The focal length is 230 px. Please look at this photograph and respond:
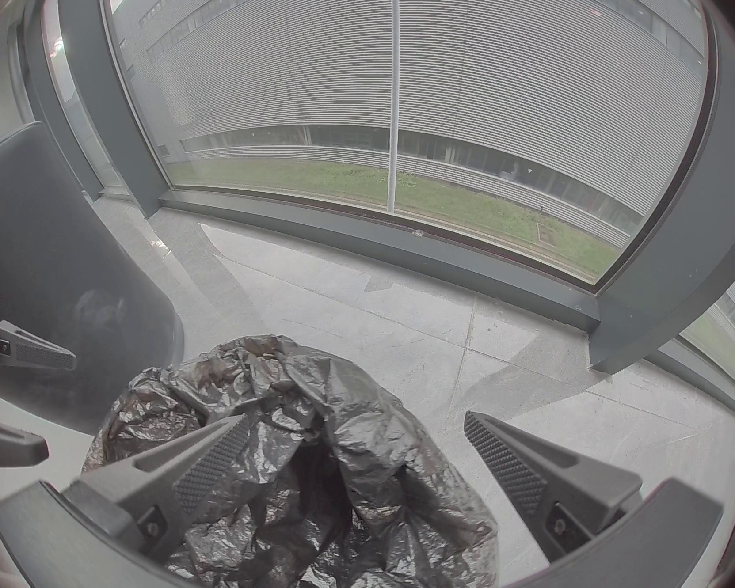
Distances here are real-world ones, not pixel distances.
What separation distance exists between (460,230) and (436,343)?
0.780 ft

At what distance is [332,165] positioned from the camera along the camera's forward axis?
1.465 feet

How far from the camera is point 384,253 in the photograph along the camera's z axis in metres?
0.450

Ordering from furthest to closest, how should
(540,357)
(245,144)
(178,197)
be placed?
1. (178,197)
2. (245,144)
3. (540,357)

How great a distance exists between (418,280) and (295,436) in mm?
383

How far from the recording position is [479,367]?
13.12 inches

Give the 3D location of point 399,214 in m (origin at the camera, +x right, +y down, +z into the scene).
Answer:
(0.069, -0.169, 0.474)

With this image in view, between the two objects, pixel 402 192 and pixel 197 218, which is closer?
pixel 402 192

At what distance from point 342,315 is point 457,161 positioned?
1.098ft

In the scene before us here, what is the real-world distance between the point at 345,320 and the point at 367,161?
31.0cm

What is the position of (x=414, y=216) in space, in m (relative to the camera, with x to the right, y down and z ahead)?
(0.100, -0.163, 0.463)

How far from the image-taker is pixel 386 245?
1.424 ft

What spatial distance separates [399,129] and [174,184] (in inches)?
35.28

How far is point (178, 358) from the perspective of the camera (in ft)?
1.044

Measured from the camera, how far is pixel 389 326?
1.249ft

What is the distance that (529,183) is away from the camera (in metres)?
0.321

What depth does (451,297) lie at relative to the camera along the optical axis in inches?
16.26

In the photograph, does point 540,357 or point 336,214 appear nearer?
point 540,357

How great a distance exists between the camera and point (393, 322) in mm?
385

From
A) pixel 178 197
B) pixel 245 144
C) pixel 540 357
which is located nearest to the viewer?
pixel 540 357

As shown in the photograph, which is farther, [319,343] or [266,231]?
[266,231]

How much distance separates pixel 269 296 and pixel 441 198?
1.256 feet

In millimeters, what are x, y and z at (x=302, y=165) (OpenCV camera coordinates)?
(-146, -295, 471)
